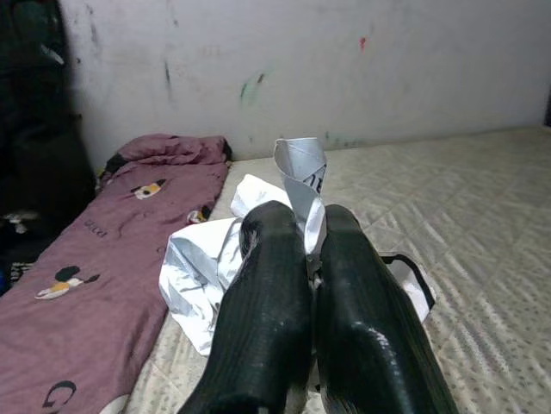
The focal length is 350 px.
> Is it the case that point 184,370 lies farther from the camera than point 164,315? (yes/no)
no
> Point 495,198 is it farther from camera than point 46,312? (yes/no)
yes
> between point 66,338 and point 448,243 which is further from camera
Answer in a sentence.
Point 448,243 lies farther out.
